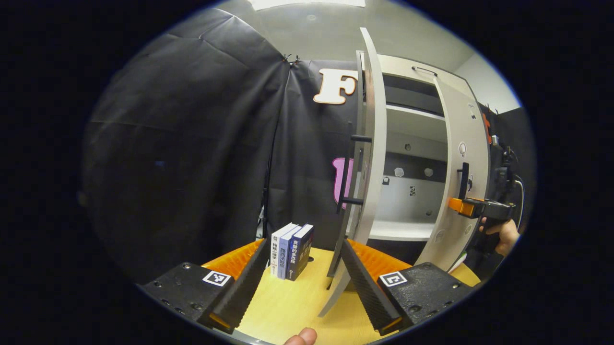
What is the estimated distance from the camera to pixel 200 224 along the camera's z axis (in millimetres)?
454

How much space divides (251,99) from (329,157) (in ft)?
1.60

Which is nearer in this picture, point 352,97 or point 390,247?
point 390,247

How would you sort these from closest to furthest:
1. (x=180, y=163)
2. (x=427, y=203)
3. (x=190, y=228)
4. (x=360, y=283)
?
1. (x=360, y=283)
2. (x=180, y=163)
3. (x=190, y=228)
4. (x=427, y=203)

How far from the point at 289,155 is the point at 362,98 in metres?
0.49

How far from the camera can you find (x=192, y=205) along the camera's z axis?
417mm

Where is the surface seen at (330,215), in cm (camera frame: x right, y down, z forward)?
(12.9, 24.0, 76.3)

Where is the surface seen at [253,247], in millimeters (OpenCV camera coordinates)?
(-48, 76, 121)

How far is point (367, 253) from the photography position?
0.11 metres

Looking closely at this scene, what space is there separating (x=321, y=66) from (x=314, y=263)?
1.29 metres

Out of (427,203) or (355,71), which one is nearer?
(427,203)

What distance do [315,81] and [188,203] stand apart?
0.94m

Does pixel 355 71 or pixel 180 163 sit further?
pixel 355 71

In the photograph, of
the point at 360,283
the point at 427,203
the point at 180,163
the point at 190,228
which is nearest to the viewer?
the point at 360,283

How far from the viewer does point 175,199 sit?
0.35 meters

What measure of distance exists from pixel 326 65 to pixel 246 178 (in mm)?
906

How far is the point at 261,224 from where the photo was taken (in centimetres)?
77.7

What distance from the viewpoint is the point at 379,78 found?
15.4 cm

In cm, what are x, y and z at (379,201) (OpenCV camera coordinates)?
(32.8, 13.6, 61.8)

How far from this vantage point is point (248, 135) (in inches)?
24.12

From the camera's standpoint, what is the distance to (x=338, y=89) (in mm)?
712

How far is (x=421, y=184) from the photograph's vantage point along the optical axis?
56.3 centimetres

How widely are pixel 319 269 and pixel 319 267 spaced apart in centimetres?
1.9
